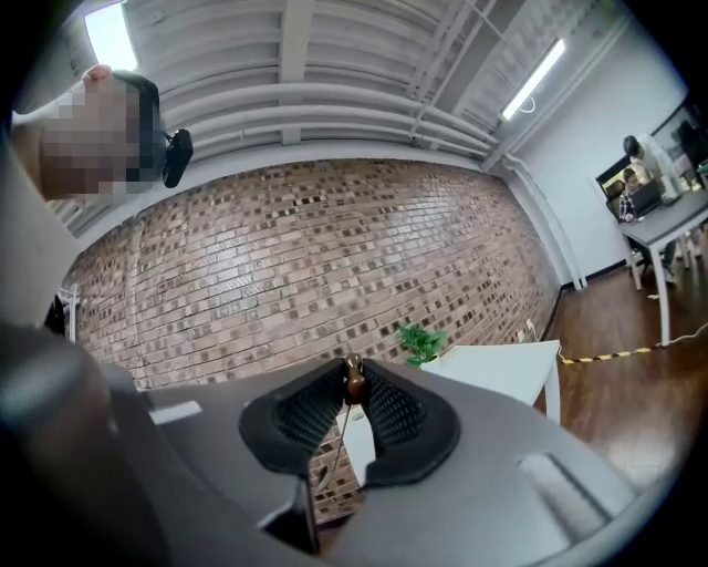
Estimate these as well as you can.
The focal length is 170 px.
Query: Judging from the image, how far is the surface at 209,326 from the surface at 500,183? Roughly is fine. Spell it out.
Result: Four thousand twenty-seven millimetres.
Query: Which of the surface at 224,360 and the surface at 500,183 is at the greater distance from the camera?
Result: The surface at 500,183.
Query: Range to the surface at 261,372? Roughly is fine. Spell it out.
Result: Six hundred thirty-nine millimetres.
Query: Looking at this photo, is the surface at 351,244 or the surface at 209,326 farther from where the picture was taken?
Result: The surface at 351,244.
Query: Tell me the distance from the camera to the surface at 349,176. Roughly is fine. Spell it out.
Result: One thousand one hundred fifty millimetres.
Query: Compute the depth of the surface at 480,166 in camera coordinates. Roughly is fine. Spell it out.
Result: One thousand nine hundred eighty-three millimetres.
